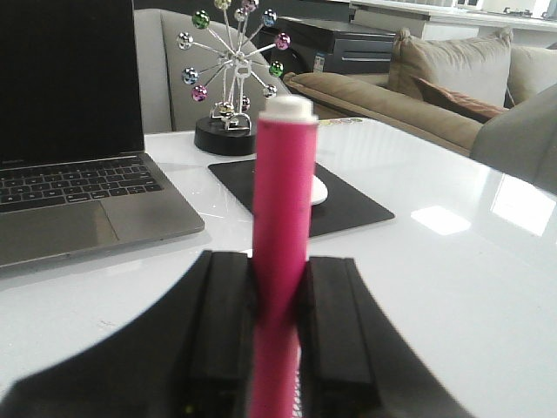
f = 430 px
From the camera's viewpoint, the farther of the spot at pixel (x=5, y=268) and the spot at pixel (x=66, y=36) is the spot at pixel (x=66, y=36).
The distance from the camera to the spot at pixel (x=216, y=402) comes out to 2.9 in.
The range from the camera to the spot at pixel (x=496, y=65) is 74.9 in.
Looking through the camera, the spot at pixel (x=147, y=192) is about 18.9 in away.
